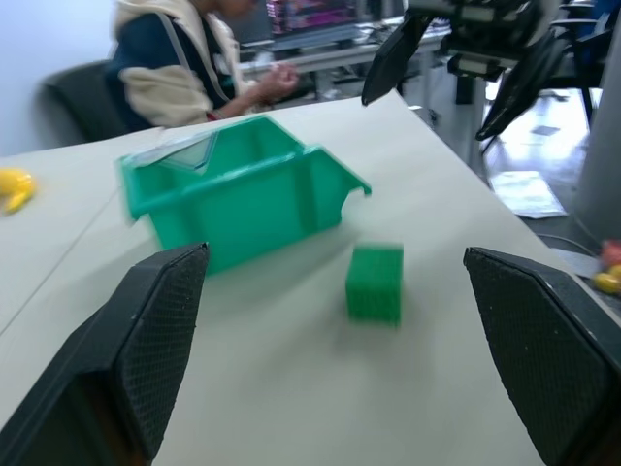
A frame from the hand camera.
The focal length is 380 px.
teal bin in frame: Yes
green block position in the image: <375, 281>
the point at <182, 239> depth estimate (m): 0.275
